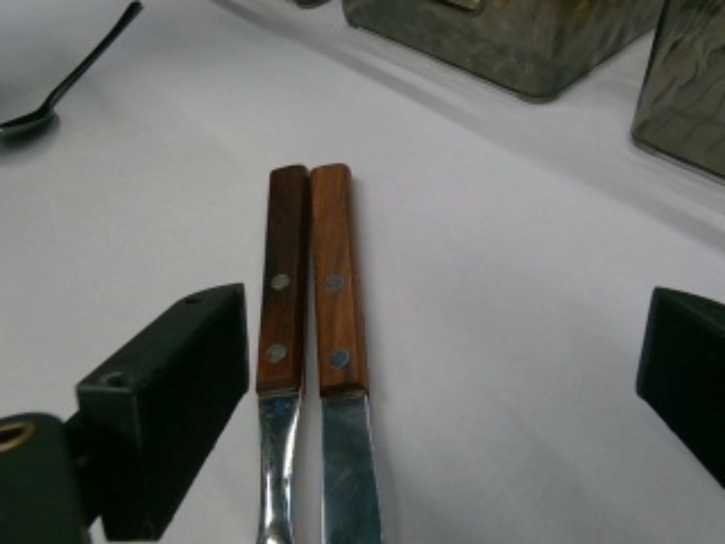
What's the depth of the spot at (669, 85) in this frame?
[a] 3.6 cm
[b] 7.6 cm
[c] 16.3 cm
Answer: [c] 16.3 cm
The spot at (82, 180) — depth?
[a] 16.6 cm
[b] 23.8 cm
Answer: [b] 23.8 cm
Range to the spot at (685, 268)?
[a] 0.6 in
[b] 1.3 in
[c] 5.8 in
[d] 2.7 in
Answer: [c] 5.8 in
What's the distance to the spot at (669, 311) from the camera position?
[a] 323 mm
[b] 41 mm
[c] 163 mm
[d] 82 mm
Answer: [d] 82 mm
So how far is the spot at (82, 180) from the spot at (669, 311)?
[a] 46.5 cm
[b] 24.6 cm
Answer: [b] 24.6 cm
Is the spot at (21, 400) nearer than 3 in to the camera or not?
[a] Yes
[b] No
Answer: [b] No
